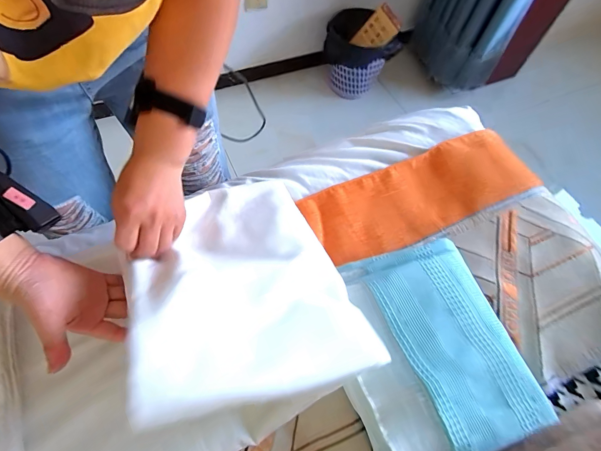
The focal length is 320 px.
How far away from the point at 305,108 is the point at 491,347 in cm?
130.2

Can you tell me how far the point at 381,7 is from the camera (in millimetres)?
1358

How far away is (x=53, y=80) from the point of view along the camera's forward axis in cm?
25.7

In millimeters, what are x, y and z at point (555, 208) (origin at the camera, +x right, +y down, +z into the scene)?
(386, -24, 512)

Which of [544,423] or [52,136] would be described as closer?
[544,423]

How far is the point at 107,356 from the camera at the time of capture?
0.353 metres

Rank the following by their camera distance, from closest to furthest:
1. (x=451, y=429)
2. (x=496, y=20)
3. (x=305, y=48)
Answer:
1. (x=451, y=429)
2. (x=496, y=20)
3. (x=305, y=48)

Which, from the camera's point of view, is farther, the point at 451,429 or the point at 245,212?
the point at 245,212

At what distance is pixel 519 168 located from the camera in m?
0.542

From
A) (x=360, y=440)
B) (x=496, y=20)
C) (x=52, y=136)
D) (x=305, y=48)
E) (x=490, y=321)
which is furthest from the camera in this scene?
(x=305, y=48)

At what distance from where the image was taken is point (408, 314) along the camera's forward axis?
37.3 centimetres

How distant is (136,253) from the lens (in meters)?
0.339

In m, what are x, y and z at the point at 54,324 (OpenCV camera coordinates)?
(-0.228, 0.092, 0.285)

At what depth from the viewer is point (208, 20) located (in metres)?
0.312

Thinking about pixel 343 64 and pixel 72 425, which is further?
pixel 343 64

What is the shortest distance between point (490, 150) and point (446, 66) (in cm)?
111.0

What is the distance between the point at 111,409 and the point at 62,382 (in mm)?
67

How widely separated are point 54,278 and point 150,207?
12.1 cm

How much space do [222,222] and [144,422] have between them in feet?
0.814

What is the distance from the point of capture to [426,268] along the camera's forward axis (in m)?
0.402

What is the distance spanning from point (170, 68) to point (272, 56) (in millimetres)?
1279

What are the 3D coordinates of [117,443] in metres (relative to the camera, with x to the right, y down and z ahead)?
(-0.191, 0.227, 0.319)

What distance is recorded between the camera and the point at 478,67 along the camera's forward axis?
1.425m
